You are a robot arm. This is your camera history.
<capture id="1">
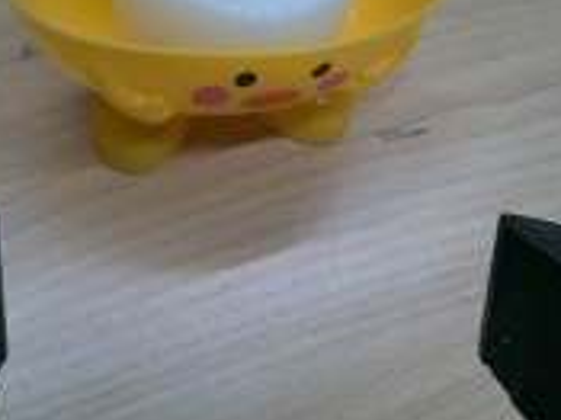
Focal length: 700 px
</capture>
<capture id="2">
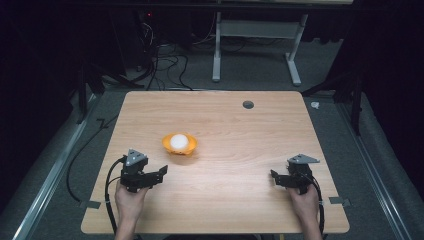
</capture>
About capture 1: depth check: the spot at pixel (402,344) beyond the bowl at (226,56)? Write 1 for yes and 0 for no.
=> 1
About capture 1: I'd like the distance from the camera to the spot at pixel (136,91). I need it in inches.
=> About 7.0 inches
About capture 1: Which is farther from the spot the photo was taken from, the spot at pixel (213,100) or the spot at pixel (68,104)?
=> The spot at pixel (68,104)
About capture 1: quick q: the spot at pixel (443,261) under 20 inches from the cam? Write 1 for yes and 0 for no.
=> 1
